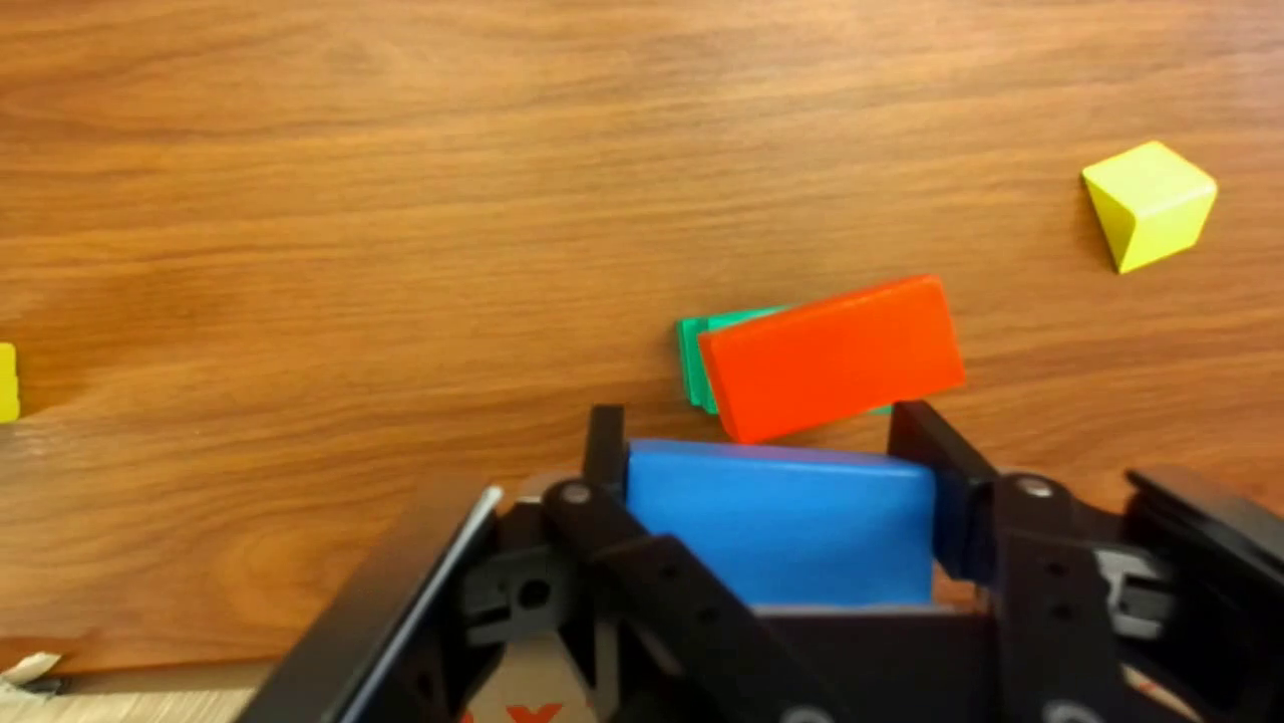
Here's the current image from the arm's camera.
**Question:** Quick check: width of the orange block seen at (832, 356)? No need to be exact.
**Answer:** 30 millimetres.

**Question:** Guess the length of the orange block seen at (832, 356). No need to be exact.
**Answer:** 62 millimetres.

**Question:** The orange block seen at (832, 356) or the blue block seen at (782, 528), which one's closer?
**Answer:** The blue block.

